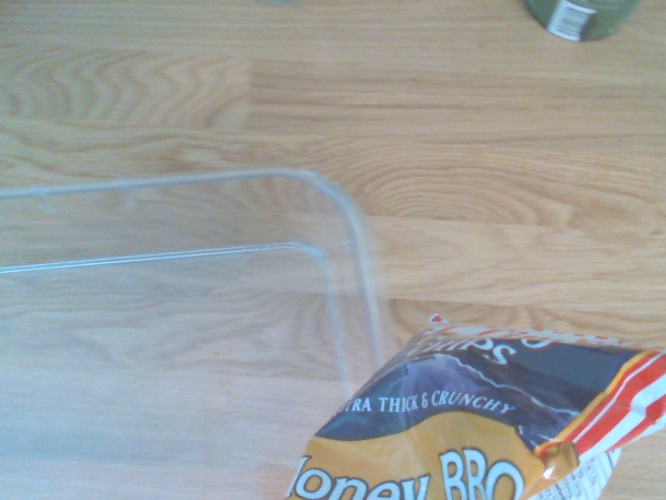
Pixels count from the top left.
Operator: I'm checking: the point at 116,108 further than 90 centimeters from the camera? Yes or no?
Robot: no
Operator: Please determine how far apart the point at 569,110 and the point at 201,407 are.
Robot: 29.0 centimeters
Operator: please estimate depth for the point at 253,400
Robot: 37.1 centimeters
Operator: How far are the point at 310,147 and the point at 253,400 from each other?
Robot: 15.7 centimeters
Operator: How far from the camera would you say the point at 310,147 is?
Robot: 41.4 centimeters
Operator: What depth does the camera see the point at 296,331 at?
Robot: 38.2 centimeters
